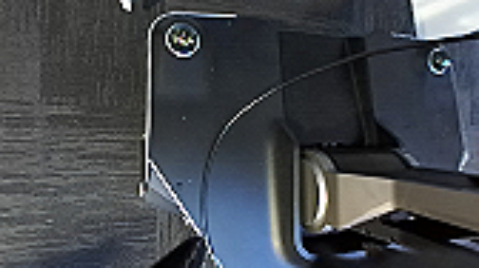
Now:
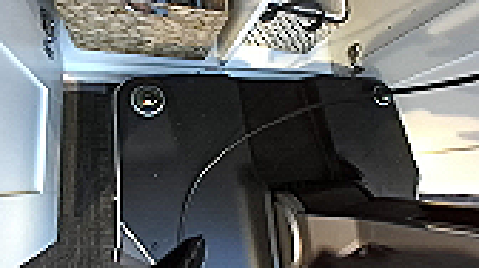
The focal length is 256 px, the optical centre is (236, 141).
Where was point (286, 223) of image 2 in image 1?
[313, 180]
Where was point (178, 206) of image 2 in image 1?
[204, 151]
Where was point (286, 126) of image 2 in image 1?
[324, 85]
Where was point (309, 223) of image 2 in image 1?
[339, 182]
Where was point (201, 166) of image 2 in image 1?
[230, 114]
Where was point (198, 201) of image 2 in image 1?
[225, 148]
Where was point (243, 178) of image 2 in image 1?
[273, 132]
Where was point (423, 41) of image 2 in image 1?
out of view
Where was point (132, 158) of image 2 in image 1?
[163, 98]
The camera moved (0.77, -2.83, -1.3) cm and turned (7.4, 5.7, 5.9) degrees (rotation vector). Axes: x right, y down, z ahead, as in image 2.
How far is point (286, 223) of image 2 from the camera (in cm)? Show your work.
Same point in image 1: (313, 180)
Lens distortion: small
Without the rotation = (313, 180) rotated by (-7.4, -5.7, -5.9) degrees = (293, 206)
Shift in y = 206 - 223 = -17 px
Pixels from centre = 206 - 141 = 65 px
Depth = (focal length * move down - pixels from centre * move ahead) / shift = (256 * (-2.83) - 65 * (-1.3)) / (-17) = (-724.48 - (-84.5)) / (-17) = -639.98 / (-17) = 37.6 cm
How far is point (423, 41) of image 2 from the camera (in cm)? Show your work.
Same point in image 1: out of view, so can't triangulate
Estimated depth: about 58.6 cm
